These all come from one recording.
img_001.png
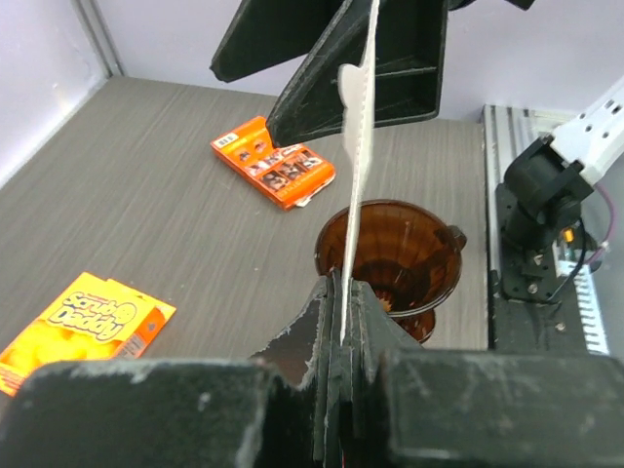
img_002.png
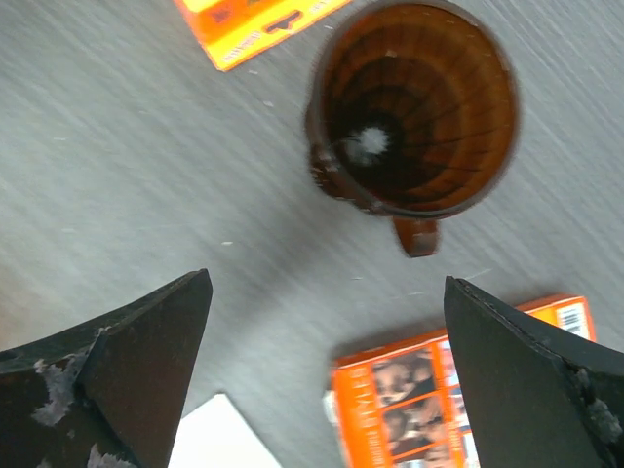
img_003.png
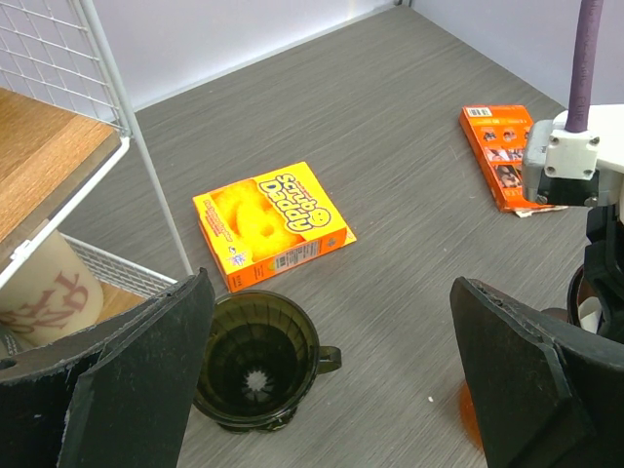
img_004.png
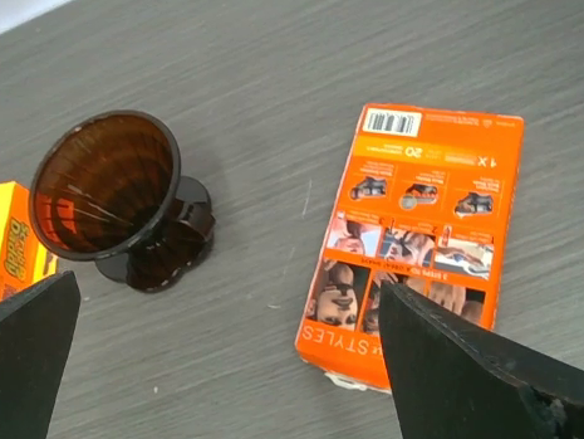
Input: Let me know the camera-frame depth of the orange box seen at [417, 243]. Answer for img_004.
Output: The depth is 33.2cm.
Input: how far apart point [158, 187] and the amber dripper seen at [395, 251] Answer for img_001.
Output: My estimate is 42.6cm.
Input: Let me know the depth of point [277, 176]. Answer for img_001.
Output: It's about 61.8cm away.
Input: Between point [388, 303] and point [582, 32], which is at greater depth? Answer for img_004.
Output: Point [582, 32], by depth.
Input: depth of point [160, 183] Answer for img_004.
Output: I'd say 37.0cm.
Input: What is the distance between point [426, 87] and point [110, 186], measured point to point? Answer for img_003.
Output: About 47.6cm.
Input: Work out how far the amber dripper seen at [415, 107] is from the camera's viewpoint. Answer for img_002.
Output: I'd estimate 24.9cm.
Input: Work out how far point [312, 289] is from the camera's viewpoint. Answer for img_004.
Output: Somewhere near 33.3cm.
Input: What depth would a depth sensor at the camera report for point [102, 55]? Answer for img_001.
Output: Approximately 84.2cm.
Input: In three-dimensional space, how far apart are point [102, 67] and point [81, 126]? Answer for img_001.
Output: Straight line: 17.7cm.
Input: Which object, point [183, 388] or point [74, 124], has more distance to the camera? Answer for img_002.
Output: Point [74, 124] is further away.
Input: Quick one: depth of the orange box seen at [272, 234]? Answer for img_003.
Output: 43.8cm, roughly.
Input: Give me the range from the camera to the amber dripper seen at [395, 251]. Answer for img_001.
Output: About 35.3cm from the camera.
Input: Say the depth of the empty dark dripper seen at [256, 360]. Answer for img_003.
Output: Somewhere near 39.3cm.
